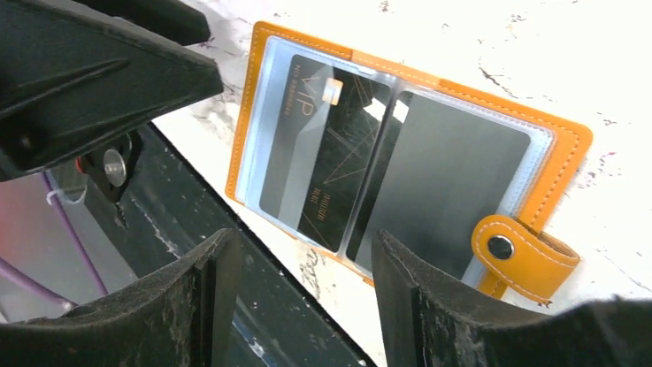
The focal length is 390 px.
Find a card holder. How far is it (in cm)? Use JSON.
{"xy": [377, 147], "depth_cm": 17.3}
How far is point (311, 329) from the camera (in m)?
0.230
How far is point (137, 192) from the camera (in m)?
0.302
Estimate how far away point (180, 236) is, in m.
0.283
